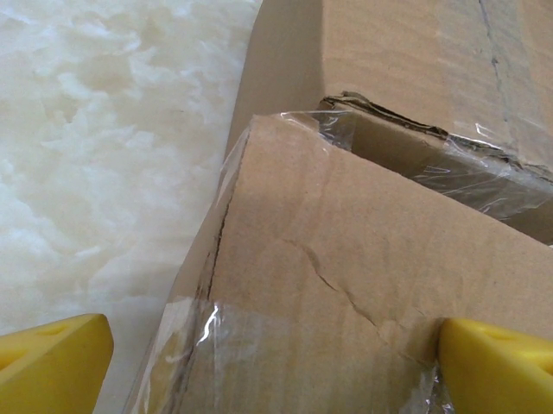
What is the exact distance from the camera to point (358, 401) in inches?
3.12

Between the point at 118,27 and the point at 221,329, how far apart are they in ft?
0.85

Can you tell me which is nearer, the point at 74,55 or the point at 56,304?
the point at 56,304

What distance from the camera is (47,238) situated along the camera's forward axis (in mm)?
189

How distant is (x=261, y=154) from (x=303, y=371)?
0.176 feet

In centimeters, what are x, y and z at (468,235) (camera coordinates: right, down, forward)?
(5.8, 0.7, 9.9)

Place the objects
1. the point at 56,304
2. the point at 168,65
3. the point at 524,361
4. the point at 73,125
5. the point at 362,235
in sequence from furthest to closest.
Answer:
1. the point at 168,65
2. the point at 73,125
3. the point at 56,304
4. the point at 362,235
5. the point at 524,361

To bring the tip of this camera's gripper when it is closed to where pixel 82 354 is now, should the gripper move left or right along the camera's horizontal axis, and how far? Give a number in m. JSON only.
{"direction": "left", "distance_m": 0.047}

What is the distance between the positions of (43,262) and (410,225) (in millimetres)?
188

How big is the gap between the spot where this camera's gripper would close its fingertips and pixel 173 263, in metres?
0.13

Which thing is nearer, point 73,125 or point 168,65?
point 73,125

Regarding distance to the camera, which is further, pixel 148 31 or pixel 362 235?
pixel 148 31

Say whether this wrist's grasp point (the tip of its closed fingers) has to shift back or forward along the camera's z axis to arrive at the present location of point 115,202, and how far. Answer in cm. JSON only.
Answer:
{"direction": "forward", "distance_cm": 11.4}

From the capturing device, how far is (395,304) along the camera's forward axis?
88 millimetres

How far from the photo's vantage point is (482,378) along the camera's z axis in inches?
2.97

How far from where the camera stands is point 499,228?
0.335 feet

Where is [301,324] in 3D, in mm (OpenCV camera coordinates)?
(7, 27, 81)

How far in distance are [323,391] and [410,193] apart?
5.8 cm

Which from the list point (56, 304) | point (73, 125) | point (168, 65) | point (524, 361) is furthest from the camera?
point (168, 65)

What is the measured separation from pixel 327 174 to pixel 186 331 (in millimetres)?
53

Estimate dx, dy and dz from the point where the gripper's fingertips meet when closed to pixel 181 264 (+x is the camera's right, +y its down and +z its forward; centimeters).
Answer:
(-5.6, -0.1, 11.6)

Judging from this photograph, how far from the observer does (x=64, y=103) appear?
21.7cm

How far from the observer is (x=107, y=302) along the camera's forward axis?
0.19m

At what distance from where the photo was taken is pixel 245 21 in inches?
11.68

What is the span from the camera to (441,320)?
9.0 cm

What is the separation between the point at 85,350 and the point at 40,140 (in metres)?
0.17

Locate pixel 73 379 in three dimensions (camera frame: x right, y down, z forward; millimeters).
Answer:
(-46, 39, 78)
